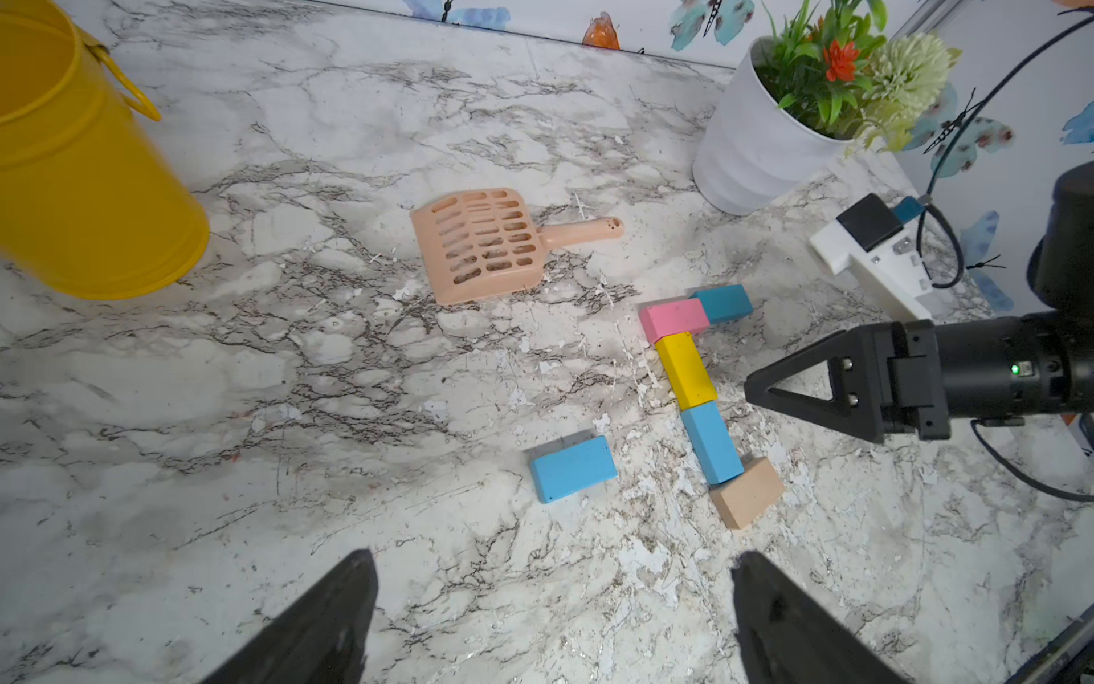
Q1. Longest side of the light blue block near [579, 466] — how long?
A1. 0.059 m

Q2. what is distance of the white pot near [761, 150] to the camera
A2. 0.366 m

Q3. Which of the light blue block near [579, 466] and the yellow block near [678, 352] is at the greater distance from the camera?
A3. The yellow block

